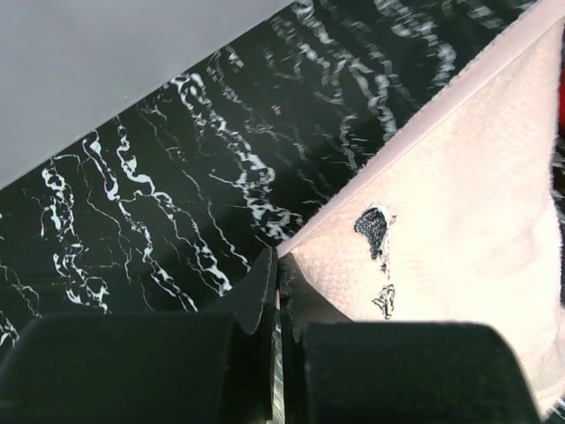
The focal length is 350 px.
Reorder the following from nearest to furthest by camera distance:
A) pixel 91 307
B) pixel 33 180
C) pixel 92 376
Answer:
pixel 92 376 → pixel 91 307 → pixel 33 180

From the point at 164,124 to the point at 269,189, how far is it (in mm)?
183

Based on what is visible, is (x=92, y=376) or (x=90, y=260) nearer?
(x=92, y=376)

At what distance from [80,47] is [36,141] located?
0.16 m

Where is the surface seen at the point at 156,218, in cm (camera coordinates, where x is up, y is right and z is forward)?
(-0.5, -17.7, 47.8)

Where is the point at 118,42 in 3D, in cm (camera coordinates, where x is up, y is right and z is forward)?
(20.6, -19.7, 40.7)

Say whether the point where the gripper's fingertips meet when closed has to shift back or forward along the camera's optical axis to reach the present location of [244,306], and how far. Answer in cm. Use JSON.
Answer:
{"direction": "back", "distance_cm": 6.5}

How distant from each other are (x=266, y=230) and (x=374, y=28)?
344 millimetres

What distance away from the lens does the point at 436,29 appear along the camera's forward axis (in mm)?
512

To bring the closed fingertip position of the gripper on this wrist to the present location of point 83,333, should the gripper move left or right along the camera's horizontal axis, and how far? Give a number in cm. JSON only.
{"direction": "left", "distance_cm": 1.7}

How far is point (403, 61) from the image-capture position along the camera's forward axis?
50.5 centimetres

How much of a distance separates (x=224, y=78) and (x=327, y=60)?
0.510 ft

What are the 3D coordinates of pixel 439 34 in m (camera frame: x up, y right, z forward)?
(0.271, 0.233, 0.510)

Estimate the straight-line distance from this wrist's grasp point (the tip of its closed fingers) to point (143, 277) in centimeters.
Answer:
37.5

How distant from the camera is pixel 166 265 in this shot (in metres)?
0.47

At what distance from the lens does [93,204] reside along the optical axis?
48.4 cm

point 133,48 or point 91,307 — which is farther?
point 91,307

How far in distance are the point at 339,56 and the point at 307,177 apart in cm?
19.3

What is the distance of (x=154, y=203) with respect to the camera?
0.48 meters

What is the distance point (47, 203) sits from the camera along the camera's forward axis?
0.49 metres

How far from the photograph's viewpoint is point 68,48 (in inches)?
14.75

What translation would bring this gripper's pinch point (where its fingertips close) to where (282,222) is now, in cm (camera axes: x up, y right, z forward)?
(1.0, -0.1, 32.4)

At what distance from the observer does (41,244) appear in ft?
1.56

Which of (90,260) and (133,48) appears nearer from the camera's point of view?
(133,48)

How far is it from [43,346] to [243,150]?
1.546 feet

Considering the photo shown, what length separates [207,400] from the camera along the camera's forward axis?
33 millimetres

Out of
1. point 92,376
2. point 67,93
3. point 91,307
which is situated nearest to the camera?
point 92,376
